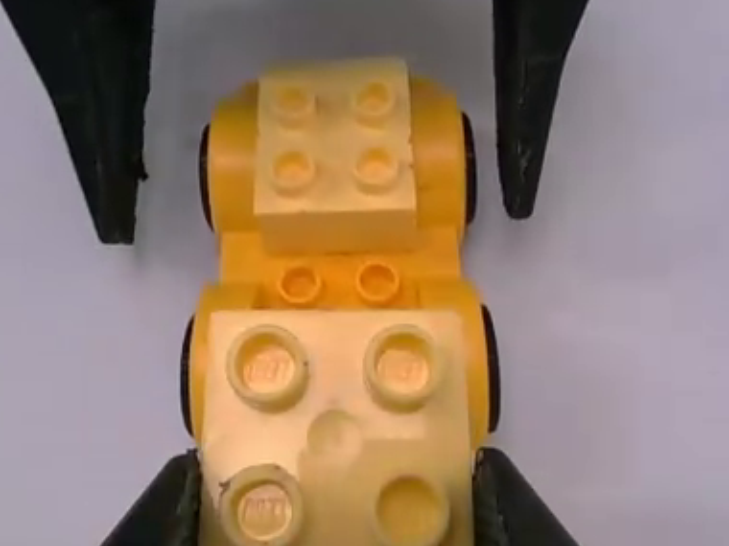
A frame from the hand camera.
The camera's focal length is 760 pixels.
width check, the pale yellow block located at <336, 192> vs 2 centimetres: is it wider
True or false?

True.

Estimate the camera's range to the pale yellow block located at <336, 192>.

147 millimetres.

